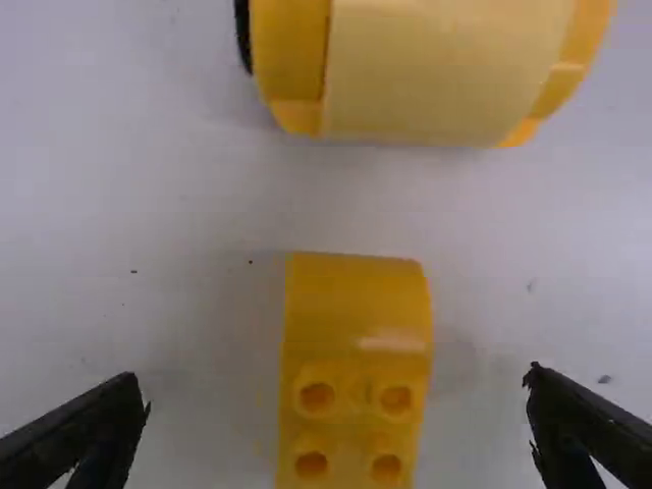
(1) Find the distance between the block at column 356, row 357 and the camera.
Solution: Around 7.9 cm.
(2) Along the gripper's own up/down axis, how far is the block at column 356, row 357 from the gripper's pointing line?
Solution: Up 1.8 cm.
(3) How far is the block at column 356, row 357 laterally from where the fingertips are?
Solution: Right 0.4 cm.
